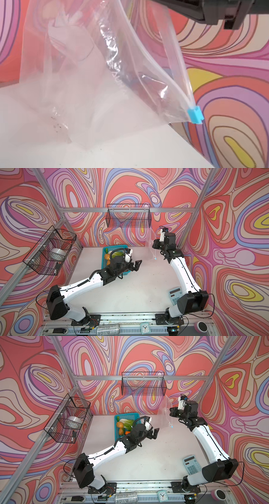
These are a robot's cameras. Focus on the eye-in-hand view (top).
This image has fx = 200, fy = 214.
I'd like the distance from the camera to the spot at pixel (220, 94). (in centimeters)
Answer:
The spot at pixel (220, 94) sits about 60.7 centimeters away.
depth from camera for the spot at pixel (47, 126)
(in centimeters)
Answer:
Roughly 46.0 centimeters from the viewpoint.
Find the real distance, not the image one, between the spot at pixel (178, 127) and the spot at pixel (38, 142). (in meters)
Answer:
Roughly 0.456 meters in a straight line.
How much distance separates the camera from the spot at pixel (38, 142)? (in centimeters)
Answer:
Close to 41.8 centimeters.
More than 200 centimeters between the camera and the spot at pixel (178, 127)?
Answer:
No
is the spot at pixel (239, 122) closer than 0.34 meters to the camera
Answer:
No
